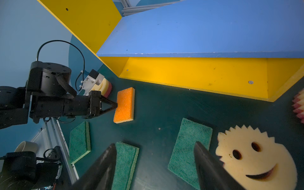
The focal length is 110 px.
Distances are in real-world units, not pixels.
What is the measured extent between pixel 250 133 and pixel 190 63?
0.232 m

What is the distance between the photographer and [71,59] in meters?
0.560

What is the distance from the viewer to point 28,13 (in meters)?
0.415

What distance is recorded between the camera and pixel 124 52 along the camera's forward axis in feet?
1.031

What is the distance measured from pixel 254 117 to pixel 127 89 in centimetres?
36.8

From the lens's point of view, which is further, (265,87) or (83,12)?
(83,12)

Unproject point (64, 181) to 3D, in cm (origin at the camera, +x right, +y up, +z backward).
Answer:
(-28.4, -28.4, -34.1)

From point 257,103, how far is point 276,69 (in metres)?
0.076

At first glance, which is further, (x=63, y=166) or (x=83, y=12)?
(x=63, y=166)

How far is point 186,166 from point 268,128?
185 millimetres

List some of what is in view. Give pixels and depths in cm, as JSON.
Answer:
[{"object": "smiley sponge", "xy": [257, 158], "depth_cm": 18.2}]

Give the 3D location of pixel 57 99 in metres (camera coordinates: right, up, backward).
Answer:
(-0.231, -0.029, -0.256)

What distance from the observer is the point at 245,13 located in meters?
0.207

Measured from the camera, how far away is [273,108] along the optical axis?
0.765 ft

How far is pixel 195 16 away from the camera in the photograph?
10.34 inches

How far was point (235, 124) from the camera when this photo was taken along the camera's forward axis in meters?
0.246

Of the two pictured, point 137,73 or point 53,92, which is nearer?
point 53,92

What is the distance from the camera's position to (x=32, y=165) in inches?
11.35
